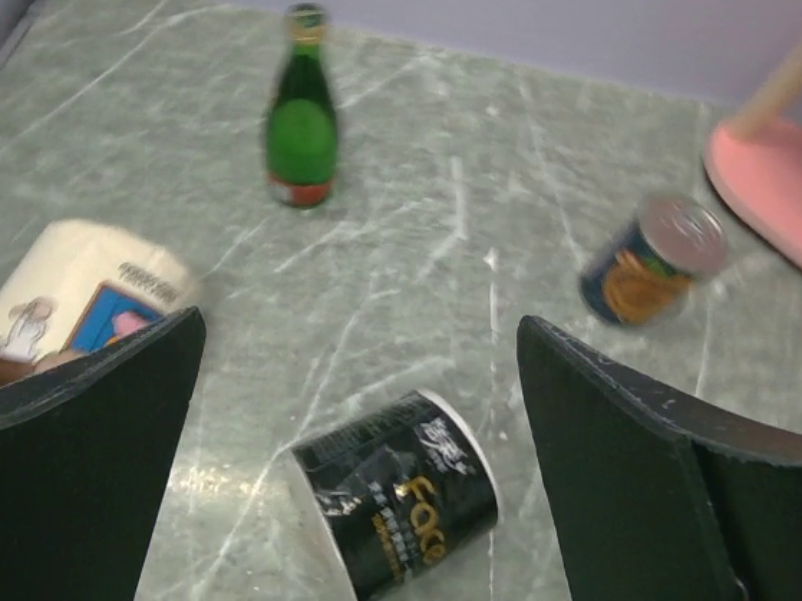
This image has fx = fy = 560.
Which edge of the photo, right or left, is the tin can seen at (670, 248) nearer to?
=> Right
If a tape measure were stretched from the tin can seen at (670, 248) to the green bottle seen at (300, 131), which way would it unroll in the image, right or left?
=> Left
